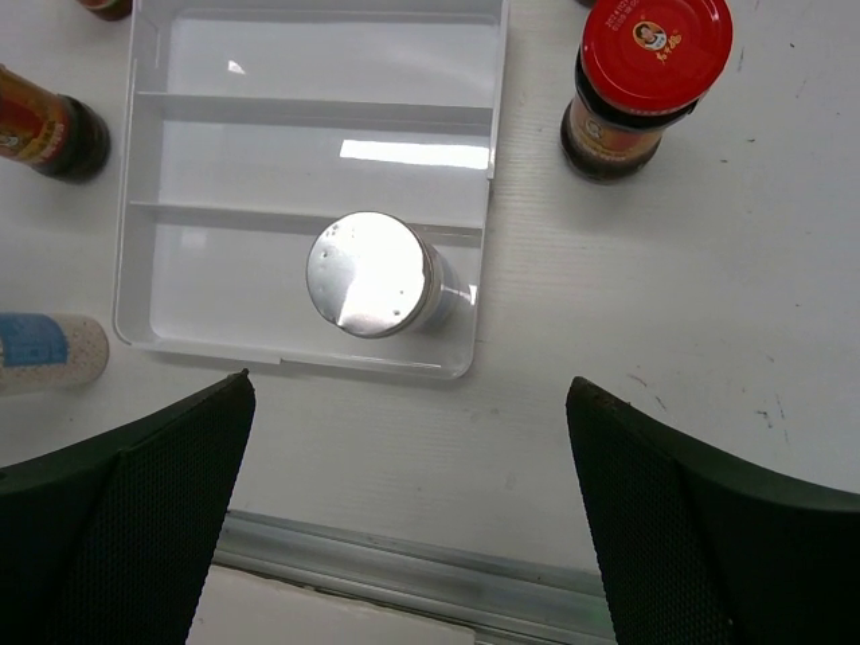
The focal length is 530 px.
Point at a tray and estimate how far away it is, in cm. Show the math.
Pixel: (288, 114)
Endpoints: (124, 165), (487, 190)
Size in pixels = √((487 − 124)² + (190 − 165)²) = 364 px
Actual size ≈ 26.8 cm
Depth = focal length × actual size ÷ size in pixels = 530 × 26.8 ÷ 364 = 39.0 cm
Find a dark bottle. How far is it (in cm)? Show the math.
Pixel: (51, 133)
Endpoints: (29, 165), (61, 95)
Size in pixels = √((61 − 29)² + (165 − 95)²) = 77 px
Actual size ≈ 5.7 cm
Depth = focal length × actual size ÷ size in pixels = 530 × 5.7 ÷ 77 = 39.2 cm
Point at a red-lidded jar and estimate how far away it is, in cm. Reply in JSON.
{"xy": [652, 57], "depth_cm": 24.0}
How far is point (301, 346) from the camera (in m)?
0.404
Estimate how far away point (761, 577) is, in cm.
6.3
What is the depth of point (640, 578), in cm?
9.8
